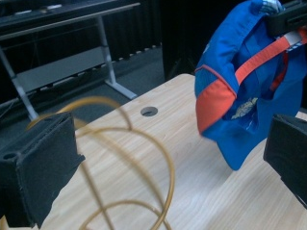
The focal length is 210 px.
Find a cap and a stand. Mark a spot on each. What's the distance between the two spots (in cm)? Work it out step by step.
Cap: pixel (245, 95), depth ≈ 27.6 cm
Stand: pixel (140, 143), depth ≈ 49.3 cm
Offset across the image ≈ 17.8 cm
Depth offset = 49.3 - 27.6 = 21.7 cm
Total distance = √(offset across the image² + depth offset²) = √(17.8² + 21.7²) = 28.1 cm
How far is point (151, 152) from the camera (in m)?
0.466
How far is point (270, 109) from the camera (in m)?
0.306
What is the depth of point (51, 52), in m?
1.831
